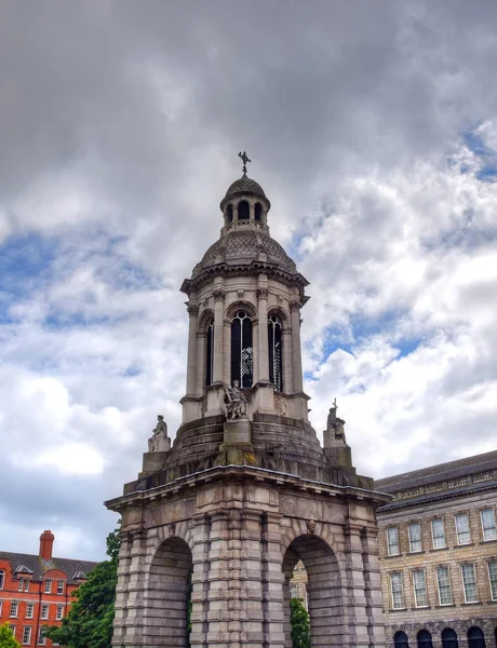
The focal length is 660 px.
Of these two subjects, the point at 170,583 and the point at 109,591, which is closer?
the point at 170,583

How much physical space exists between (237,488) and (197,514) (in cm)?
199

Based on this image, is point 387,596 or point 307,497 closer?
point 307,497

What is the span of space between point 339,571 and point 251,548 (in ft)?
15.2

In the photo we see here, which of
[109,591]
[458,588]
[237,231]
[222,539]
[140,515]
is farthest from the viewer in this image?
[458,588]

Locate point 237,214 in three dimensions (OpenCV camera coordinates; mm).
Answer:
(-589, -5695, 34312)

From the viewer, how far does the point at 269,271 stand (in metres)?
31.0

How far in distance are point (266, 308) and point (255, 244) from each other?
11.8 ft

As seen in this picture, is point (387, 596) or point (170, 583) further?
point (387, 596)

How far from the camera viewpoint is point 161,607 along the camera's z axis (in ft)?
86.9

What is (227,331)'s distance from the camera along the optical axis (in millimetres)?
29969

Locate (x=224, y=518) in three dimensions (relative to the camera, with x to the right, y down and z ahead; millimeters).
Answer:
(-872, 6997, 23703)

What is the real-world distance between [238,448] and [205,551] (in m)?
3.84

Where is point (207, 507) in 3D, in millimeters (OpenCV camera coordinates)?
(-1499, 6774, 24438)

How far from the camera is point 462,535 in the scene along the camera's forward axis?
54.2m

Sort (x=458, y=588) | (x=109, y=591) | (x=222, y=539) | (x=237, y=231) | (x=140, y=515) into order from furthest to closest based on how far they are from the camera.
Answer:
(x=458, y=588), (x=109, y=591), (x=237, y=231), (x=140, y=515), (x=222, y=539)

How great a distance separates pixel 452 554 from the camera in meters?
54.4

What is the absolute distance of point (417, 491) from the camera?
192ft

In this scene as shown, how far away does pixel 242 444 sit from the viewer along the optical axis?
25125mm

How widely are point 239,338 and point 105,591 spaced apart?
2501cm

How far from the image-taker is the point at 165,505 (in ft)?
88.3

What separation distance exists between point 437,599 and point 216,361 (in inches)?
1464

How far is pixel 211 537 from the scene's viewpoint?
2392 cm
